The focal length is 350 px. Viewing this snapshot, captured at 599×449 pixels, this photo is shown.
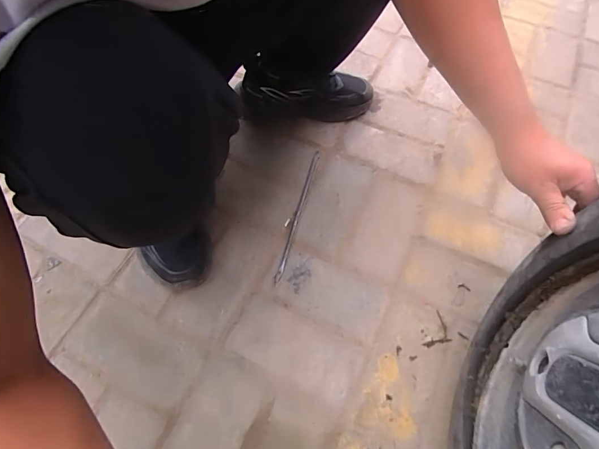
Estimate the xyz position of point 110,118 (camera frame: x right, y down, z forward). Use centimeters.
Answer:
(-10.4, -5.8, 19.1)

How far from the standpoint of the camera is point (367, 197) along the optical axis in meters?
0.617

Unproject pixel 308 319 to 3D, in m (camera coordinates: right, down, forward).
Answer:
(0.013, 0.143, 0.531)

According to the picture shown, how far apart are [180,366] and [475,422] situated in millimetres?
370

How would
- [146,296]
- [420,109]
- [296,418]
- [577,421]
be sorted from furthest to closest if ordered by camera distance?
1. [420,109]
2. [146,296]
3. [296,418]
4. [577,421]

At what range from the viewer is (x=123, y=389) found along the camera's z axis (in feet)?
1.552

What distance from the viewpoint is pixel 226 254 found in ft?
1.876

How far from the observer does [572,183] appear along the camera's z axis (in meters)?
0.344

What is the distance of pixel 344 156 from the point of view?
2.174ft

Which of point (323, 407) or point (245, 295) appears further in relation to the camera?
point (245, 295)

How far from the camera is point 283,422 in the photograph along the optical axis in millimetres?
466

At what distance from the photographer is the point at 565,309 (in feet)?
1.157

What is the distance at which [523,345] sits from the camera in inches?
14.47

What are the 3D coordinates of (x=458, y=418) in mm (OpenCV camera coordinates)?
(168, 205, 375)

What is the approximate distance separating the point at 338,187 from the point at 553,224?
341 mm

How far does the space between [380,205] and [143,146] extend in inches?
18.32

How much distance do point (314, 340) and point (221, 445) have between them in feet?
0.586

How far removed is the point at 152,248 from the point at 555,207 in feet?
1.651

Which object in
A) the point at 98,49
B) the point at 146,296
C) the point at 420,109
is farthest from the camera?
the point at 420,109

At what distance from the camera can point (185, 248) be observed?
525 millimetres

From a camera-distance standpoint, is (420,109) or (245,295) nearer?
(245,295)

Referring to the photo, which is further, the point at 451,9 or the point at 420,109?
the point at 420,109

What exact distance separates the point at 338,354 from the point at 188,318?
22.7 centimetres
